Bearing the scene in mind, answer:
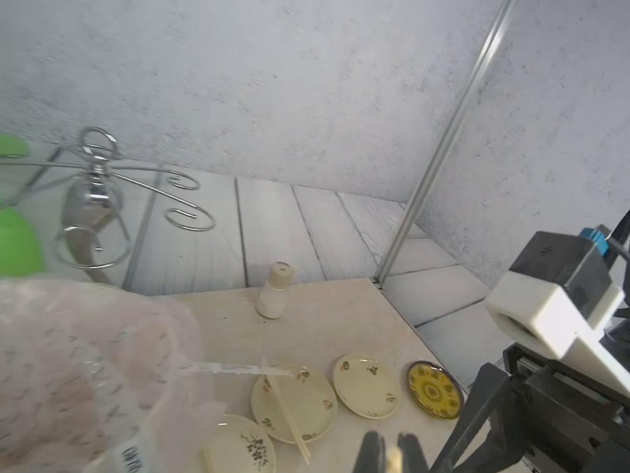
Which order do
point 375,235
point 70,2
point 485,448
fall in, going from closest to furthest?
point 485,448 → point 70,2 → point 375,235

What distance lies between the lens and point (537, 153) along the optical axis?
0.67 meters

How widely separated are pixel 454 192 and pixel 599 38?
1.376 feet

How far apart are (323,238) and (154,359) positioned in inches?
22.98

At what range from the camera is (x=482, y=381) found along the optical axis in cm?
17.1

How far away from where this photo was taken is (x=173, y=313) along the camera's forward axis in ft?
1.19

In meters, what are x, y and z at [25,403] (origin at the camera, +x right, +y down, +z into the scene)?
(-0.208, 0.116, 0.281)

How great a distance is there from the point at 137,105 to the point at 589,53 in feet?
2.71

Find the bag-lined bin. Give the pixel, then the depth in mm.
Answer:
(6, 355), 296 mm

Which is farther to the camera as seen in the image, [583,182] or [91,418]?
[583,182]

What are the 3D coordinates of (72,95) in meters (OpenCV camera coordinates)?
(-0.306, -0.170, 0.515)

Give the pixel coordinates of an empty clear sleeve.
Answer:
[233, 368]

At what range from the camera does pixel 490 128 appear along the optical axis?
0.77 meters

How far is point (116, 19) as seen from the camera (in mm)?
488

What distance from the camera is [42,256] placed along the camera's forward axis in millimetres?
464

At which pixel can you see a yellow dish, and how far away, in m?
(432,396), 0.665 m

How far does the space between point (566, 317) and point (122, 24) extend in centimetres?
58.0

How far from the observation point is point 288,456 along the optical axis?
0.50 m

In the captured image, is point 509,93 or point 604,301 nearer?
point 604,301

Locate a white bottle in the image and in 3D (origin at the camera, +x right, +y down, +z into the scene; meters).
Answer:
(274, 297), at (-0.078, 0.124, 0.718)

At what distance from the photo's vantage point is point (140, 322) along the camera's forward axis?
0.34 metres
